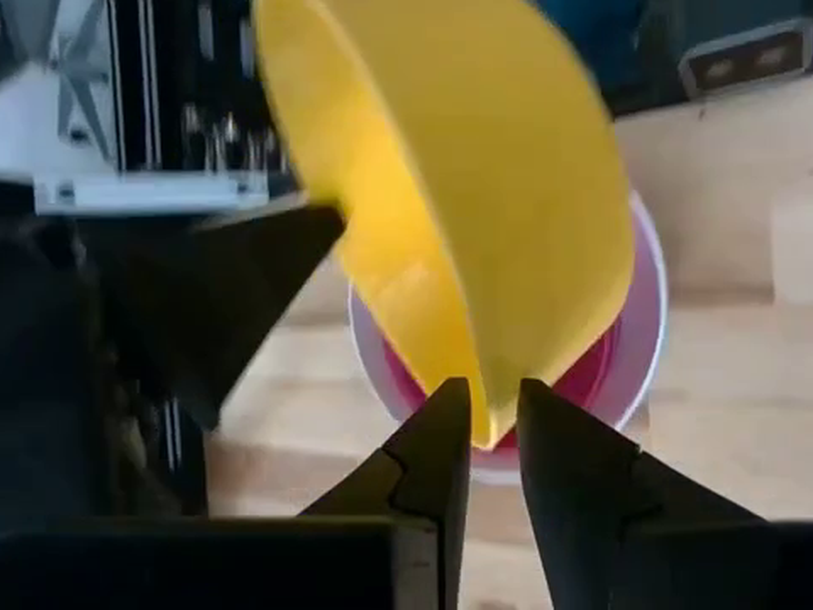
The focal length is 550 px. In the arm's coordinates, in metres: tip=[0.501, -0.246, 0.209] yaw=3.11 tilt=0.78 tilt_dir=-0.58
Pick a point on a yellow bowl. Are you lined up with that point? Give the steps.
Yellow bowl: pixel (453, 187)
Spot straight below the gripper: (507, 406)
Gap right in the picture ≈ 0.004 m
Gap up in the picture ≈ 0.039 m
Picture right, in the arm's axes = (cos(yaw), sin(yaw)) = (cos(3.11), sin(3.11)) = (-1.000, 0.032)
Picture up, in the arm's axes = (-sin(yaw), cos(yaw)) = (-0.032, -1.000)
Move = gap right * picture right + gap up * picture up = 0.004 * (-1.000, 0.032) + 0.039 * (-0.032, -1.000) = (-0.005, -0.039) m
Target = tip + move = (0.501, -0.246) + (-0.005, -0.039) = (0.496, -0.285) m
Distance to move = sqrt((-0.005)^2 + (-0.039)^2) = 0.039 m
Lined up (within 0.02 m)? 0.039 >= 0.02, so no
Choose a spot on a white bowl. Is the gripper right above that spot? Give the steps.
White bowl: pixel (649, 322)
Spot straight below the gripper: (507, 406)
Gap right in the picture ≈ -0.018 m (measured parallel to the ground, though from here the point appears right of the landing spot)
Gap up in the picture ≈ 0.016 m
Picture right, in the arm's axes = (cos(yaw), sin(yaw)) = (cos(3.11), sin(3.11)) = (-1.000, 0.032)
Picture up, in the arm's axes = (-sin(yaw), cos(yaw)) = (-0.032, -1.000)
Move = gap right * picture right + gap up * picture up = -0.018 * (-1.000, 0.032) + 0.016 * (-0.032, -1.000) = (0.017, -0.017) m
Target = tip + move = (0.501, -0.246) + (0.017, -0.017) = (0.518, -0.263) m
Distance to move = sqrt(0.017^2 + (-0.017)^2) = 0.024 m
Lined up (within 0.02 m)? 0.024 >= 0.02, so no
